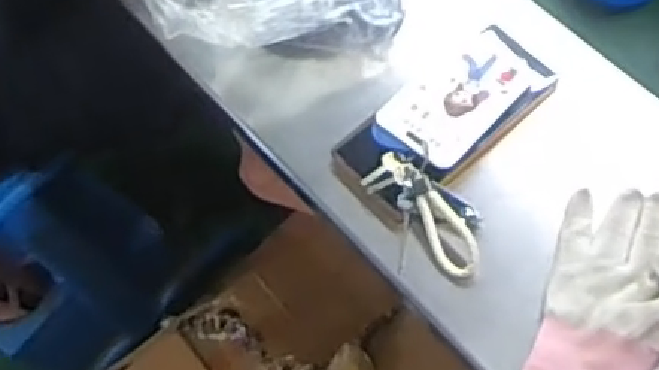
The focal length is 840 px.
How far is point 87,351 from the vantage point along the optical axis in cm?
120.9

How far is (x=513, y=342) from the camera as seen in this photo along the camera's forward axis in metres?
0.54

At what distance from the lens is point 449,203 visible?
57.8 cm

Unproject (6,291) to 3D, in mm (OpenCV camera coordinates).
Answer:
(-384, 128, 1111)

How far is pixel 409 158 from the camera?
592 mm

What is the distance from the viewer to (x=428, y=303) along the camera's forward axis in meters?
0.56

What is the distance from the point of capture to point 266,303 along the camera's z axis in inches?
44.39

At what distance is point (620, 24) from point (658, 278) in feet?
0.82

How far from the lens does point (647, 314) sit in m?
0.52

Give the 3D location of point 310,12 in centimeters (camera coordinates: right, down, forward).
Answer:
(-1.2, -12.9, 63.6)

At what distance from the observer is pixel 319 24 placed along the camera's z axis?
2.072 ft

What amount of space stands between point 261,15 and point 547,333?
11.85 inches

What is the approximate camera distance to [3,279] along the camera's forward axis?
1.11 meters

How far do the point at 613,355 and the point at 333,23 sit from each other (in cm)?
31.3

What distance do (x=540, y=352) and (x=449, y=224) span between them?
10.4 cm

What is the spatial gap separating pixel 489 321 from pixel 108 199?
79.6cm

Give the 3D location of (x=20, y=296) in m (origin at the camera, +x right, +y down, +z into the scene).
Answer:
(-0.374, 0.136, 1.127)

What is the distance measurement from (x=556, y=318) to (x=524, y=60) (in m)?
0.20
